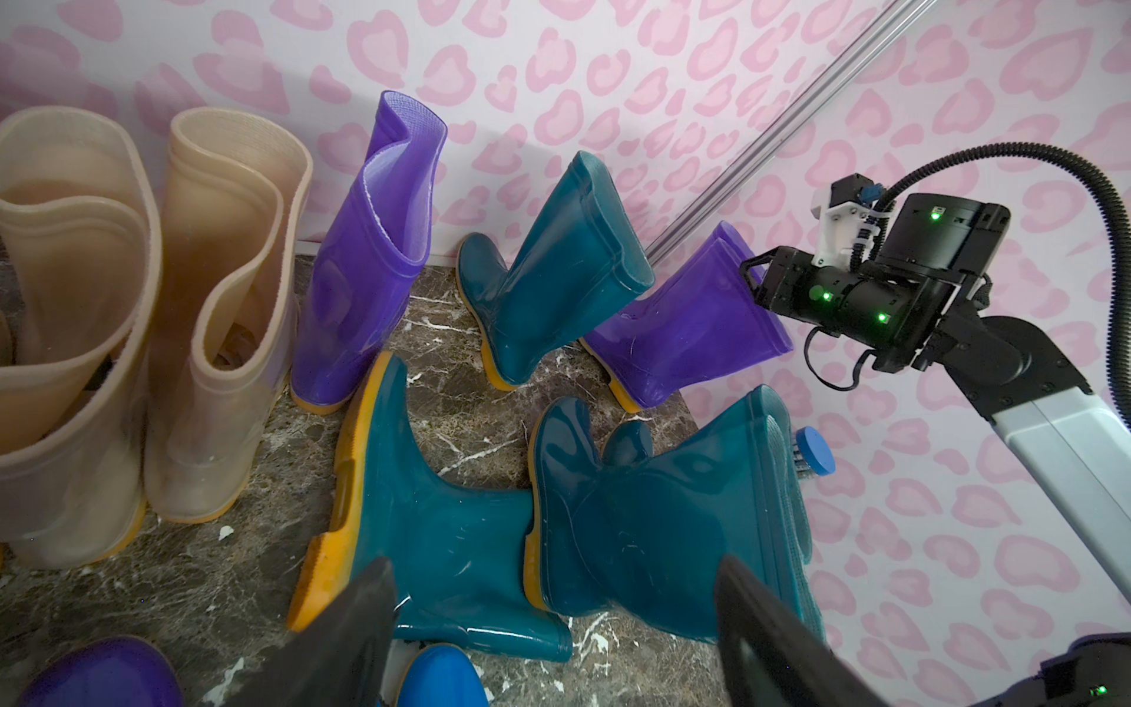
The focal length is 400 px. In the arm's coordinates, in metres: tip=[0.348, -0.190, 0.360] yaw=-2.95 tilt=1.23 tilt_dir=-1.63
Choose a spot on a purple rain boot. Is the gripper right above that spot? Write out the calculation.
Purple rain boot: pixel (371, 258)
Where the gripper would land: (310, 660)
Error right in the picture ≈ -0.065 m (measured parallel to the ground, though from here the point appears right of the landing spot)
Error up in the picture ≈ 0.165 m
Picture right, in the arm's axes = (cos(yaw), sin(yaw)) = (cos(-2.95), sin(-2.95)) = (-0.982, -0.190)
Picture up, in the arm's axes = (-sin(yaw), cos(yaw)) = (0.190, -0.982)
Move = error right * picture right + error up * picture up = -0.065 * (-0.982, -0.190) + 0.165 * (0.190, -0.982) = (0.095, -0.150) m
Target = tip + move = (0.348, -0.190) + (0.095, -0.150) = (0.443, -0.340) m
Length of the move = sqrt(0.095^2 + (-0.150)^2) = 0.178 m
Lined up (within 0.02 m)? 0.178 >= 0.02, so no
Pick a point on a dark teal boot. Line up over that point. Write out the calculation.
Dark teal boot: pixel (579, 271)
Where the gripper would land: (310, 660)
Error right in the picture ≈ 0.115 m
Error up in the picture ≈ 0.299 m
Picture right, in the arm's axes = (cos(yaw), sin(yaw)) = (cos(-2.95), sin(-2.95)) = (-0.982, -0.190)
Picture up, in the arm's axes = (-sin(yaw), cos(yaw)) = (0.190, -0.982)
Move = error right * picture right + error up * picture up = 0.115 * (-0.982, -0.190) + 0.299 * (0.190, -0.982) = (-0.056, -0.315) m
Target = tip + move = (0.348, -0.190) + (-0.056, -0.315) = (0.292, -0.505) m
Length of the move = sqrt((-0.056)^2 + (-0.315)^2) = 0.320 m
Lined up before moving (within 0.02 m)? 0.320 >= 0.02, so no
